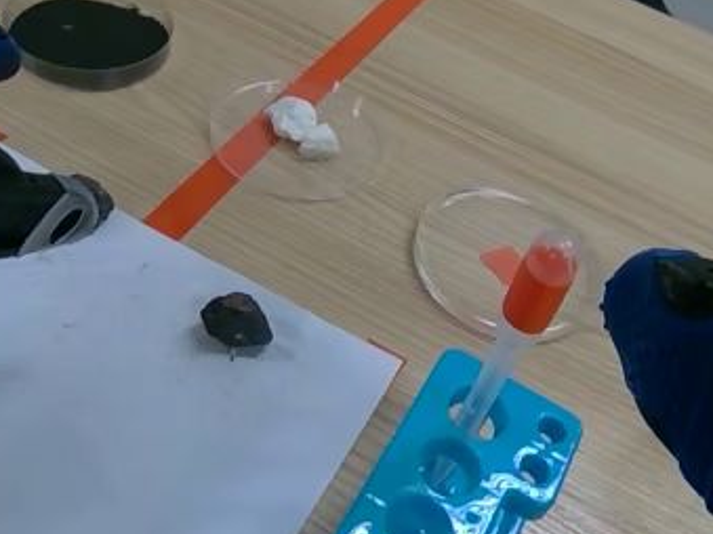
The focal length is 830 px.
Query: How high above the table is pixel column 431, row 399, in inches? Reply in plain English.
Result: Its height is 2.9 in.
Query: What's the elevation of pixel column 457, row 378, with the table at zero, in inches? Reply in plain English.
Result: It's 3.0 in up.
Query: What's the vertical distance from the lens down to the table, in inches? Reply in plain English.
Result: The camera is at 11.4 in.
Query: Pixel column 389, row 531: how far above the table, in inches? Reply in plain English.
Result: Its height is 2.8 in.
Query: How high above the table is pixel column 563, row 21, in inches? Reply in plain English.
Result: Its height is 0.0 in.
